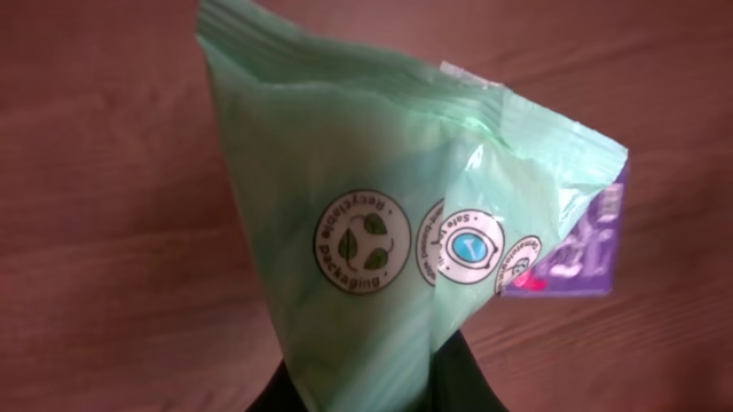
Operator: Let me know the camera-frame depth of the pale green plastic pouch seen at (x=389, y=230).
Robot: 6 centimetres
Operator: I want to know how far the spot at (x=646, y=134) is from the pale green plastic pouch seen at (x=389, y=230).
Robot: 48 centimetres
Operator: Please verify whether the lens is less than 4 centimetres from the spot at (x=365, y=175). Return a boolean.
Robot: False
